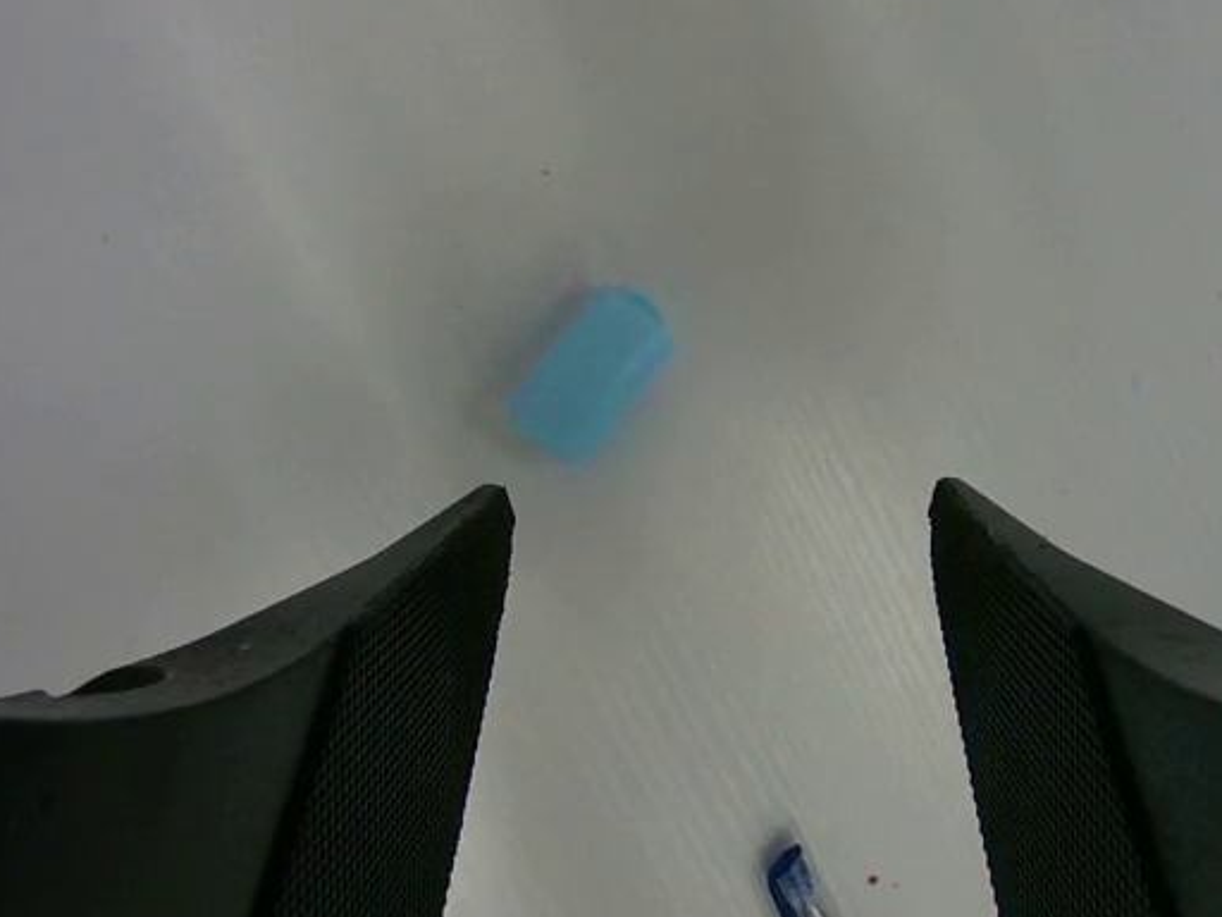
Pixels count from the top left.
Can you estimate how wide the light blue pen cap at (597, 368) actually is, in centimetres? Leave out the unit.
2.4
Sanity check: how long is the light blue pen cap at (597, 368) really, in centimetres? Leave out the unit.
4.2
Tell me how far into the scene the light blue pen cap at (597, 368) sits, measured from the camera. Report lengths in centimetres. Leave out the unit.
21.8
